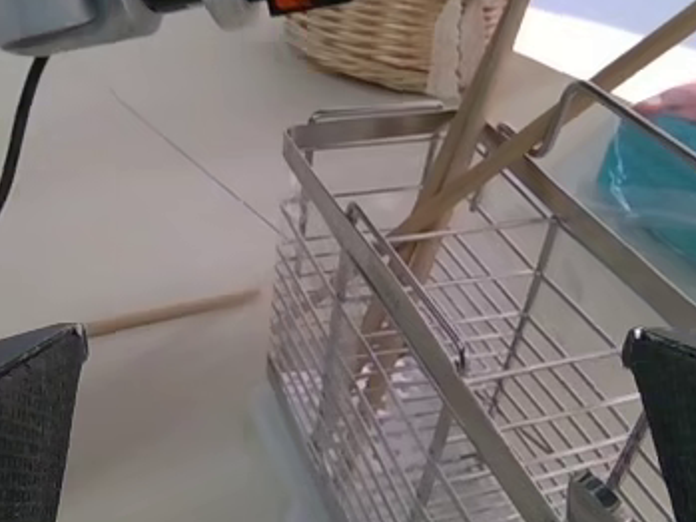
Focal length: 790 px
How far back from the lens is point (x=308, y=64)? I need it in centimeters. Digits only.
69.7
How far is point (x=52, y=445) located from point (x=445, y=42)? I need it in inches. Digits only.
23.3
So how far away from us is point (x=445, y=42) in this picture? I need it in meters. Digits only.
0.635
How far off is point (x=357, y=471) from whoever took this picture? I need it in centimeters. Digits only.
29.7
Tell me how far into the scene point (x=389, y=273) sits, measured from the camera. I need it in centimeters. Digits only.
22.2
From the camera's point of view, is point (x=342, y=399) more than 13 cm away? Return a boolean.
True
